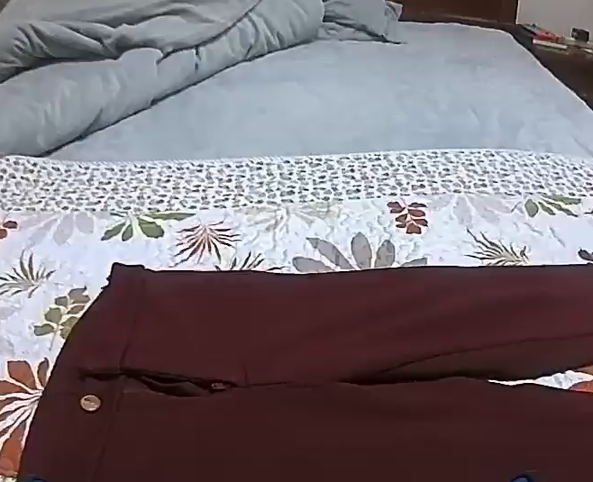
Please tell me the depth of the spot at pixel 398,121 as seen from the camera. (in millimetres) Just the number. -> 1064
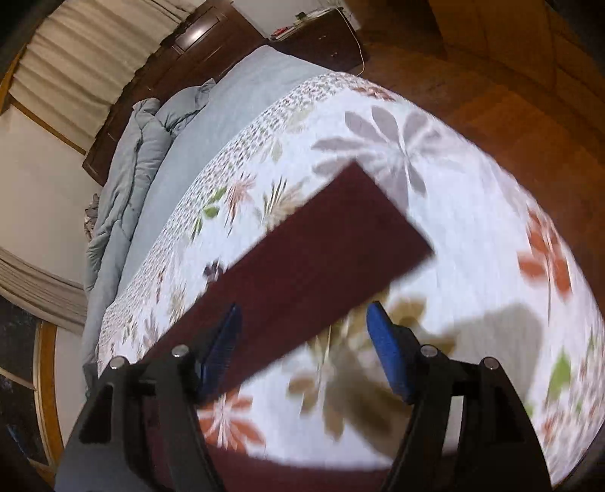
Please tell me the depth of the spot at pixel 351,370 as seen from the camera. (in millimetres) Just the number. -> 161
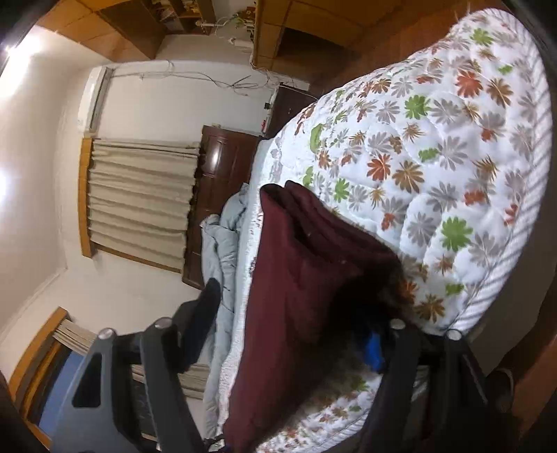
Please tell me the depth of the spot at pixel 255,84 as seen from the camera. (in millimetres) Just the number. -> 1732
